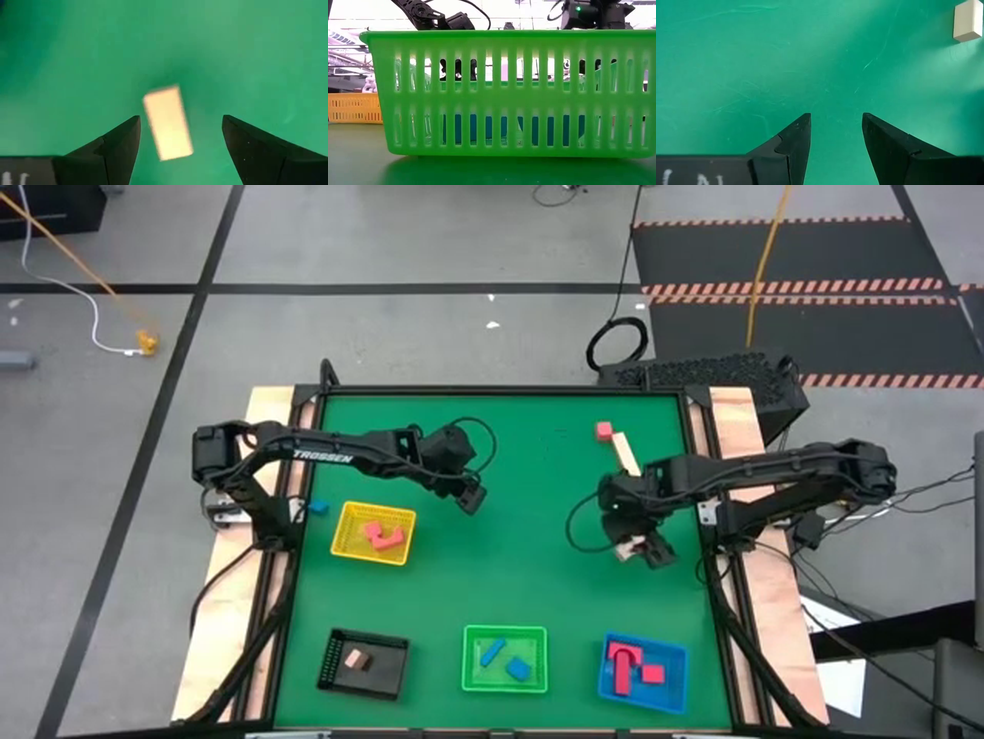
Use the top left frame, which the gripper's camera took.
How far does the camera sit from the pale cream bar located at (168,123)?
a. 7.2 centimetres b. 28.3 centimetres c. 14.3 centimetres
c
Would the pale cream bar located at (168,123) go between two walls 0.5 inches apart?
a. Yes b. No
b
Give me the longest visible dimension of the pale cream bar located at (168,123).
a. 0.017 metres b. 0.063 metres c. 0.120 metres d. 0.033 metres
b
